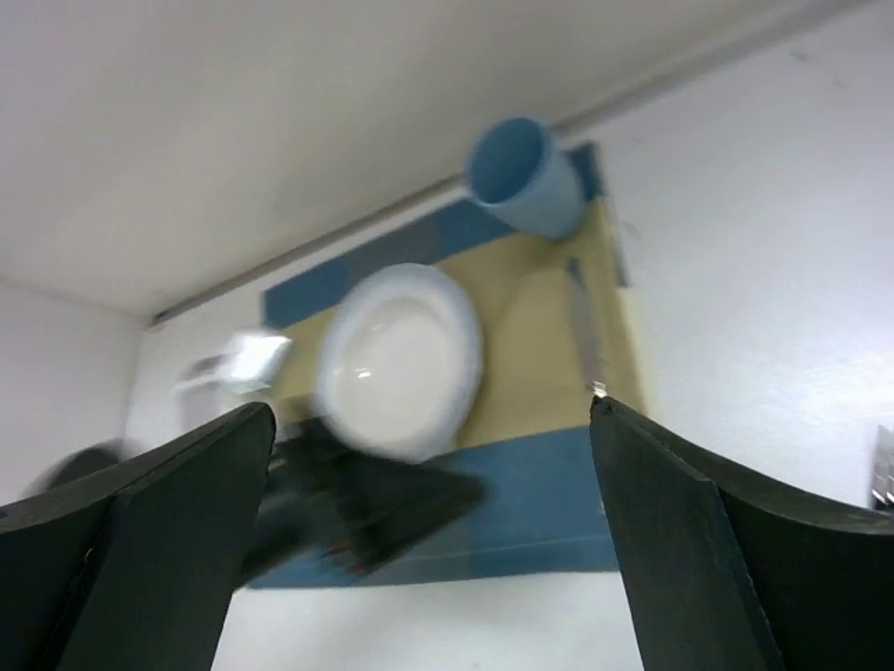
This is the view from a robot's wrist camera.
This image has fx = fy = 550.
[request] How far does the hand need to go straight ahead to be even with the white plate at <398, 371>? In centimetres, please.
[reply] 25.4
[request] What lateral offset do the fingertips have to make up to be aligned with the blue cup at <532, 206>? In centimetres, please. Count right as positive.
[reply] +7.1
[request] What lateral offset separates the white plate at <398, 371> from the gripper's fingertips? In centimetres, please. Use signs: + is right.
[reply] -4.5
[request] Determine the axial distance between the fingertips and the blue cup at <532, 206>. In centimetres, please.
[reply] 27.1
